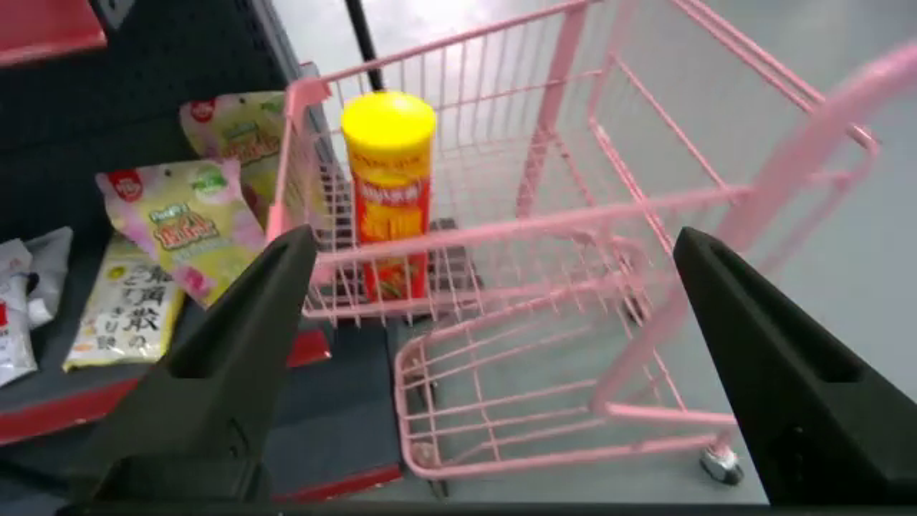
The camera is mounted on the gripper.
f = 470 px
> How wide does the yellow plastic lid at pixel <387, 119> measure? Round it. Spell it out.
seven centimetres
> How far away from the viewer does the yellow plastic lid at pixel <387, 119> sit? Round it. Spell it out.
thirty-four centimetres
